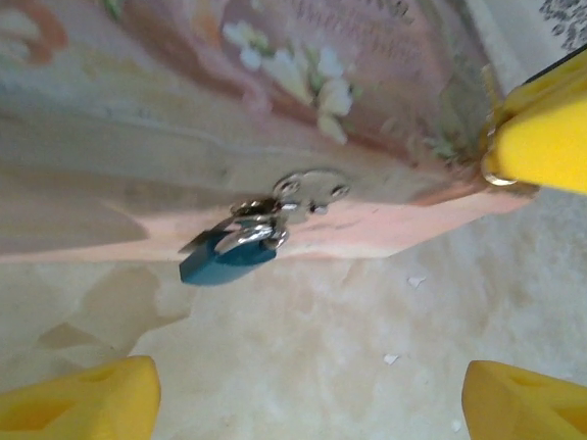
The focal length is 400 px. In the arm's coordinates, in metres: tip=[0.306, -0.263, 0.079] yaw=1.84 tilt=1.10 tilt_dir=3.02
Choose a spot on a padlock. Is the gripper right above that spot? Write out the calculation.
Padlock: at (228, 262)
Spot straight below the gripper: (199, 403)
Gap right in the image ≈ -0.013 m (measured parallel to the ground, though from here the point appears right of the landing spot)
Gap up in the image ≈ 0.037 m
Image right, in the arm's axes = (cos(yaw), sin(yaw)) = (cos(1.84), sin(1.84)) = (-0.266, 0.964)
Image up, in the arm's axes = (-sin(yaw), cos(yaw)) = (-0.964, -0.266)
Move = gap right × image right + gap up × image up = -0.013 × (-0.266, 0.964) + 0.037 × (-0.964, -0.266) = (-0.032, -0.022) m
New position = tip + move = (0.306, -0.263) + (-0.032, -0.022) = (0.274, -0.285) m
Distance to move = √((-0.032)² + (-0.022)²) = 0.039 m
Lined up (within 0.02 m)? 0.039 ≥ 0.02, so no
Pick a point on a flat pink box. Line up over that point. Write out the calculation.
Flat pink box: at (325, 46)
Spot straight below the gripper: (199, 403)
Gap right in the image ≈ -0.014 m (measured parallel to the ground, though from here the point appears right of the landing spot)
Gap up in the image ≈ 0.083 m
Image right, in the arm's axes = (cos(yaw), sin(yaw)) = (cos(1.84), sin(1.84)) = (-0.266, 0.964)
Image up, in the arm's axes = (-sin(yaw), cos(yaw)) = (-0.964, -0.266)
Move = gap right × image right + gap up × image up = -0.014 × (-0.266, 0.964) + 0.083 × (-0.964, -0.266) = (-0.076, -0.036) m
New position = tip + move = (0.306, -0.263) + (-0.076, -0.036) = (0.230, -0.299) m
Distance to move = √((-0.076)² + (-0.036)²) = 0.084 m
Lined up before the move (within 0.02 m)? 0.084 ≥ 0.02, so no
